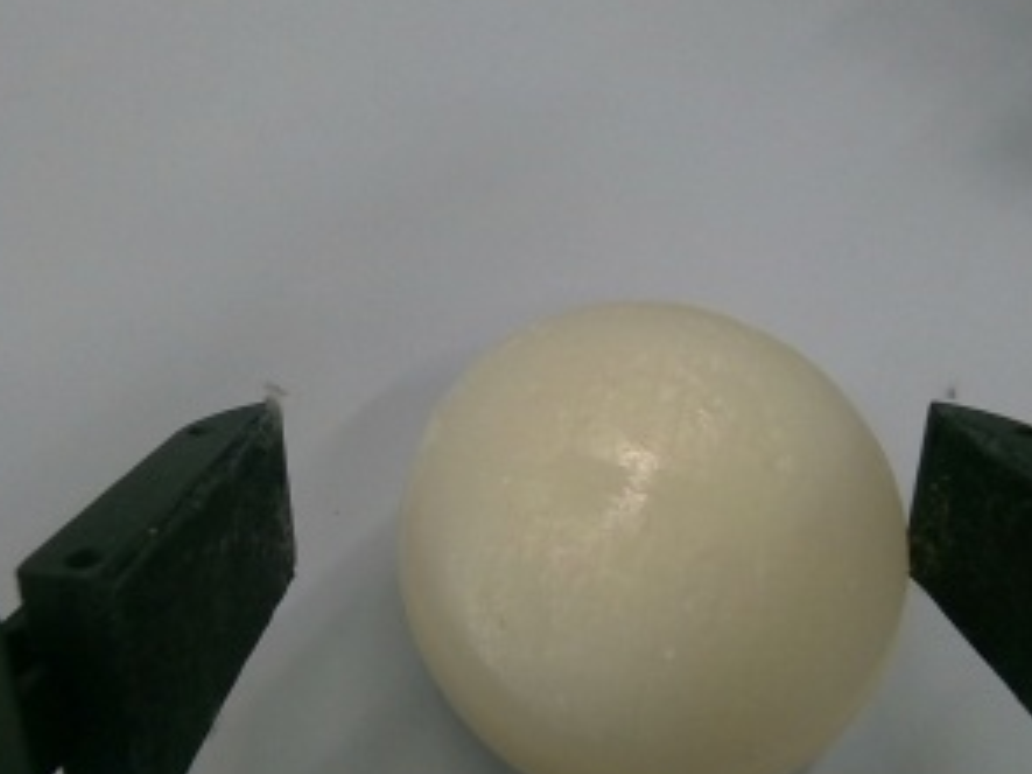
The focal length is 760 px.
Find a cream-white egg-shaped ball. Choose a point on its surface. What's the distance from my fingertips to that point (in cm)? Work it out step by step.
Where the fingertips would meet: pixel (586, 450), depth ≈ 11.4 cm
Cream-white egg-shaped ball: pixel (652, 555), depth ≈ 8.9 cm
Forward = object depth - fingertip depth = 8.9 - 11.4 = -2.5 cm
Right of the fingertips ≈ 0.6 cm
Down from the fingertips ≈ 1.1 cm
Straight-line distance = √(forward² + right² + down²) = √((-2.5)² + 0.6² + 1.1²) = 2.8 cm
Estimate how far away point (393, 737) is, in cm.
11.2
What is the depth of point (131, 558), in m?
0.06
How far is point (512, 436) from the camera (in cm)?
9.9
